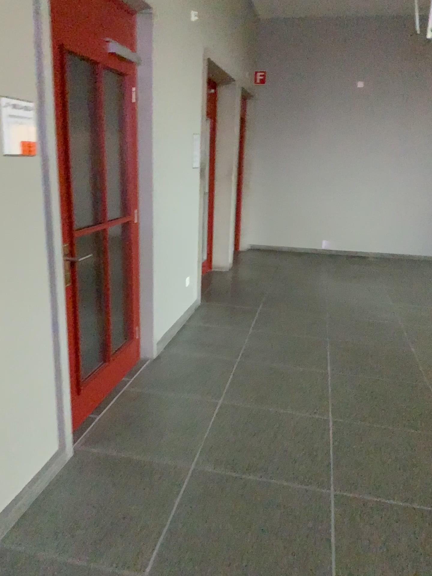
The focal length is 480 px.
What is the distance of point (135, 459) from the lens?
8.02 feet

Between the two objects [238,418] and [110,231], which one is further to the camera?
[110,231]

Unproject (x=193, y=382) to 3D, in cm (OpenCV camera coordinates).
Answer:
(-15, 70, 329)

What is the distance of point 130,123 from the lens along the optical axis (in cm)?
310

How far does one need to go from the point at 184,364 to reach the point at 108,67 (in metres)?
2.07

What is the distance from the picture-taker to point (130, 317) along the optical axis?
3.43 metres

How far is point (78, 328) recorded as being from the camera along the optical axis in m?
2.77

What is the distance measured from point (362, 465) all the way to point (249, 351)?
1.54m

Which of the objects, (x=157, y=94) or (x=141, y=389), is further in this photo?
(x=157, y=94)

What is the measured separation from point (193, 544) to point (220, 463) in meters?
0.54

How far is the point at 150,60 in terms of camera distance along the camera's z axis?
10.4ft

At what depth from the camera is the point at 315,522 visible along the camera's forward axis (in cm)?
207

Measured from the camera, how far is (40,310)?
2119 mm

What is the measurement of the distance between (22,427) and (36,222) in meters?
0.88

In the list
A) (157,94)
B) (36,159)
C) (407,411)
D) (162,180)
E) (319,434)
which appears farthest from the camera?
(162,180)

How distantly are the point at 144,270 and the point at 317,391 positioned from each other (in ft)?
4.86

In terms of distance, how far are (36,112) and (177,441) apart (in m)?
1.78

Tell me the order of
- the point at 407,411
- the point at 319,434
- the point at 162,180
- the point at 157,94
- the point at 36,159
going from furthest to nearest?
the point at 162,180 > the point at 157,94 > the point at 407,411 > the point at 319,434 > the point at 36,159

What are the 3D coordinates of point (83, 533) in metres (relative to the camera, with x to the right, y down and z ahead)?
(-0.54, 1.03, 1.96)

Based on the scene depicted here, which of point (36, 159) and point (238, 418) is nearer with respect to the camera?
point (36, 159)

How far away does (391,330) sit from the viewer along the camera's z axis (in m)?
4.43

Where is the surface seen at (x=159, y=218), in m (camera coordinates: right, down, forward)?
(-0.43, -0.49, 3.67)

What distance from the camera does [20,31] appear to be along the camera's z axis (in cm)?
185
